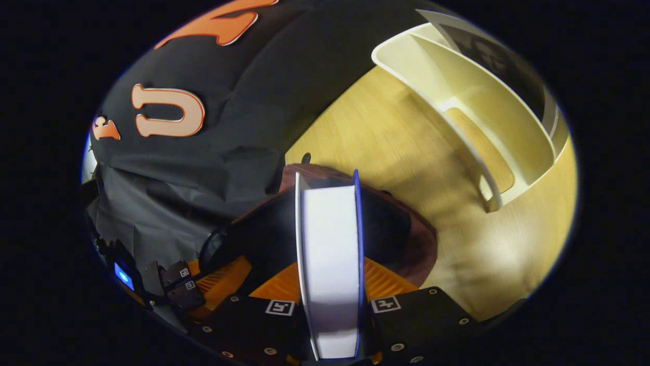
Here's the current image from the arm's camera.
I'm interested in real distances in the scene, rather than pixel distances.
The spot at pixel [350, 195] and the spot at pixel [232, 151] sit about 623 millimetres from each other.
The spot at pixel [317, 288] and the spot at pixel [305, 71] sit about 466 millimetres from each other.
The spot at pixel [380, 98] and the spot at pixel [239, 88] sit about 361 millimetres from each other.
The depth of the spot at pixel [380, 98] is 362 millimetres.
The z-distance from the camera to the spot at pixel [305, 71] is 332 millimetres.
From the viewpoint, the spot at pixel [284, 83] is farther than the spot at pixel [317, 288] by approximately 271 millimetres.
